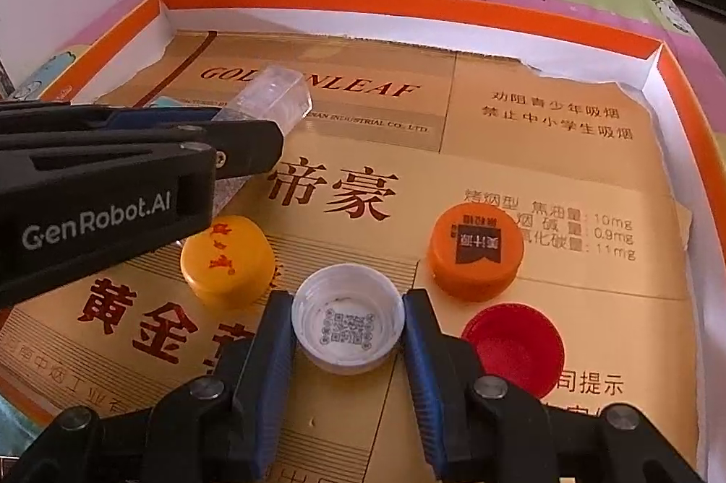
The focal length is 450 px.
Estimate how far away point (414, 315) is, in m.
0.10
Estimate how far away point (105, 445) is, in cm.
6.1
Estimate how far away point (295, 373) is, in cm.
12.0
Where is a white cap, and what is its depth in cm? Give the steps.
Position in the image: (345, 310)
Opposite edges: (347, 263), (347, 374)
Span in the image = 374 - 263 = 111 px
Real span ≈ 3.0 cm
Distance = focal length · real span / span in the image = 450 · 3.0 / 111 = 12.2 cm
